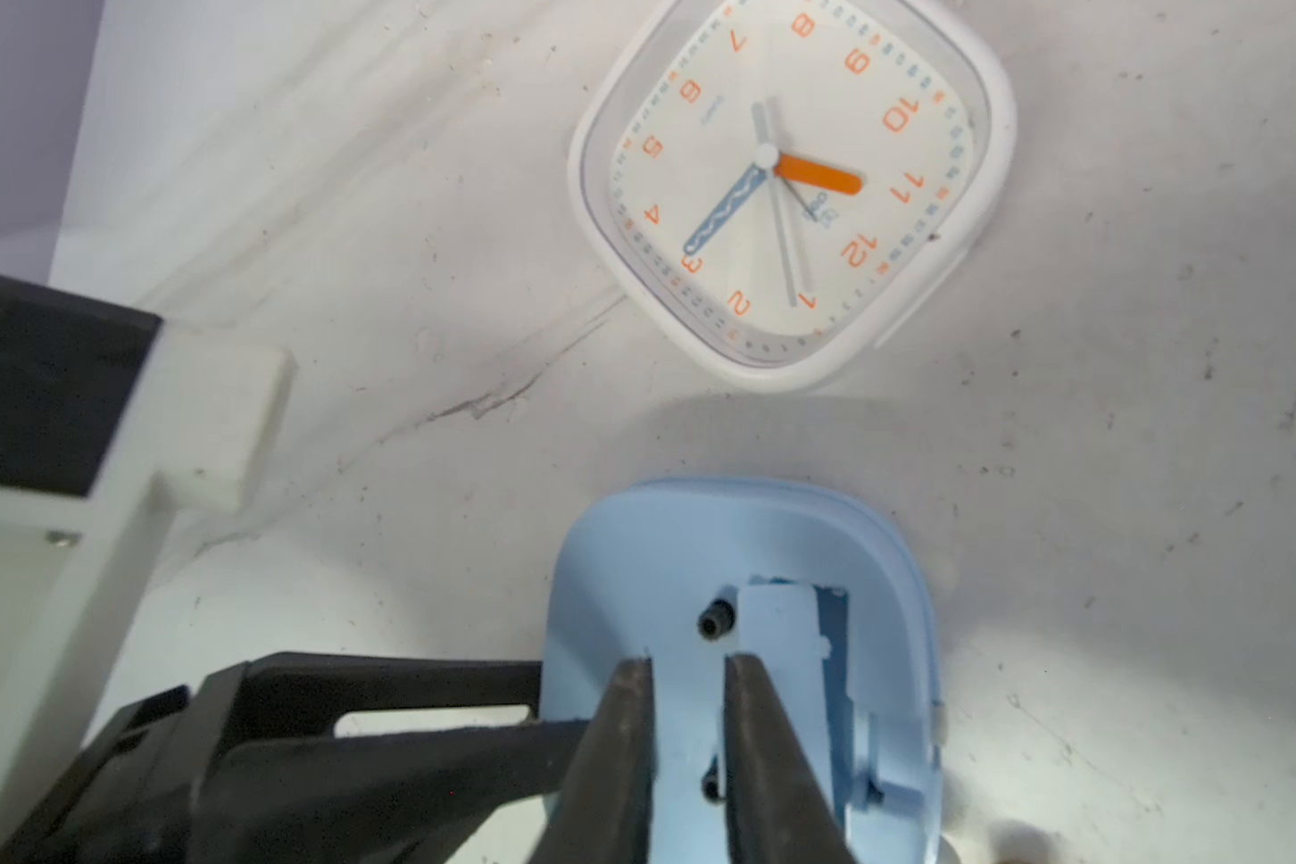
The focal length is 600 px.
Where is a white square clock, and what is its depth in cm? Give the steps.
Pixel: (791, 156)
Edge pixels: (636, 35), (940, 281)
Size in the image = √((940 - 636)² + (281 - 35)²) = 391 px
True size ≈ 9.1 cm
Depth = focal length · true size / size in the image = 600 · 9.1 / 391 = 14.0 cm
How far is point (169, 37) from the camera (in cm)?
35.7
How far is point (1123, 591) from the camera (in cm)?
13.5
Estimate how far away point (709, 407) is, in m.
0.182
